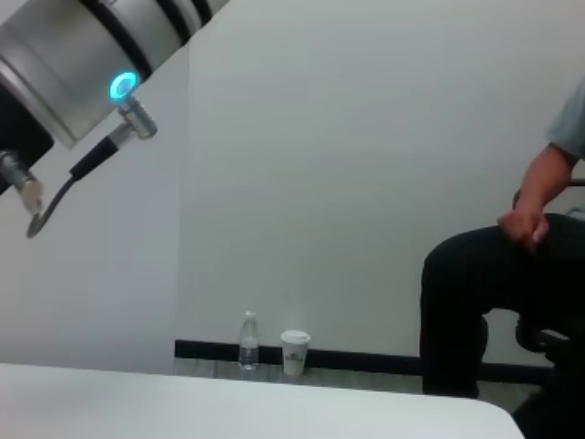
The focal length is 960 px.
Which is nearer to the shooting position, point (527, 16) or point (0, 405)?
point (0, 405)

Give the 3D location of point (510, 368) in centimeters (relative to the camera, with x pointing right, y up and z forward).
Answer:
(65.8, -45.6, 300.5)

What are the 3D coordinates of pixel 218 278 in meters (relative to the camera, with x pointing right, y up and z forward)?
(-0.213, -0.171, 2.767)

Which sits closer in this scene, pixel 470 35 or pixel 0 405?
pixel 0 405

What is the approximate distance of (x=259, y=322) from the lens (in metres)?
2.81

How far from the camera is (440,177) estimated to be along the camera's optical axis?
8.903 feet

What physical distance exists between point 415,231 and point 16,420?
2.17m

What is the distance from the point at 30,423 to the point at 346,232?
212.1 centimetres

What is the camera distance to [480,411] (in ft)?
2.45

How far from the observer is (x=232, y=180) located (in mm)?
2684

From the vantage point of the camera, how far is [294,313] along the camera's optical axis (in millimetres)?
2815

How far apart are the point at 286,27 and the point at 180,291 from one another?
0.81 m

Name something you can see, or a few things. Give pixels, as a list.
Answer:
- seated person (563,248)

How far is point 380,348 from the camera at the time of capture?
285.8 cm

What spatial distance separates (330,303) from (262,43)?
0.78 metres

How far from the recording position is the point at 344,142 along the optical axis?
105.07 inches

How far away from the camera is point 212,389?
0.74m
